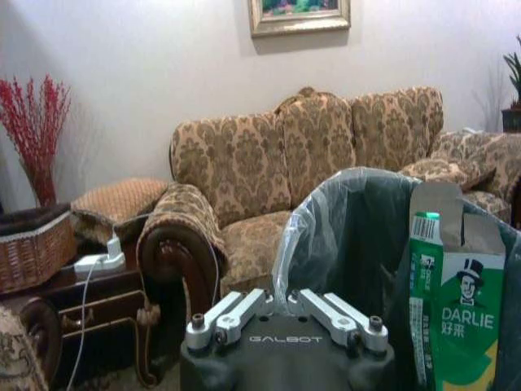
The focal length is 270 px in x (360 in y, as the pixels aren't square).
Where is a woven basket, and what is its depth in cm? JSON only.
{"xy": [37, 236], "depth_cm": 112.6}
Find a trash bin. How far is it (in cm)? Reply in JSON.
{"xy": [344, 226], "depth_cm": 31.2}
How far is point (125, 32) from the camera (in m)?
1.774
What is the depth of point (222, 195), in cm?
169.9
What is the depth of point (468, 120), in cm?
247.9
